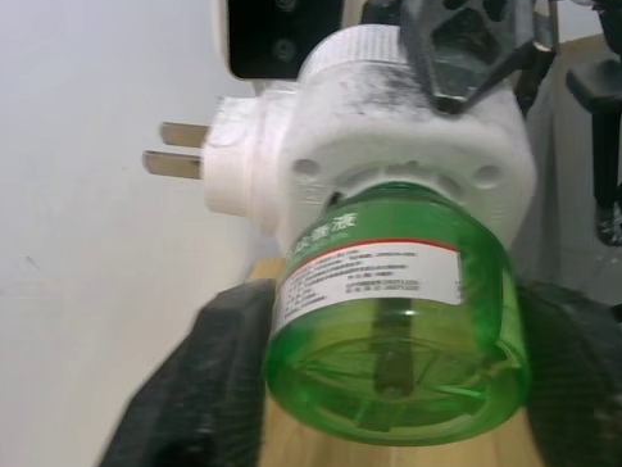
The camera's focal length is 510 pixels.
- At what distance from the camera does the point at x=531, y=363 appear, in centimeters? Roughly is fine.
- Around 8cm
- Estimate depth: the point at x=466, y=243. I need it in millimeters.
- Around 83mm
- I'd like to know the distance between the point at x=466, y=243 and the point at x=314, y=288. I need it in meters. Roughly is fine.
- Around 0.03m
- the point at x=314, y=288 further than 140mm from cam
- No
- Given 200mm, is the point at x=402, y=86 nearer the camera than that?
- Yes
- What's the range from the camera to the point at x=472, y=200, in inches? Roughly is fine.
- Around 4in
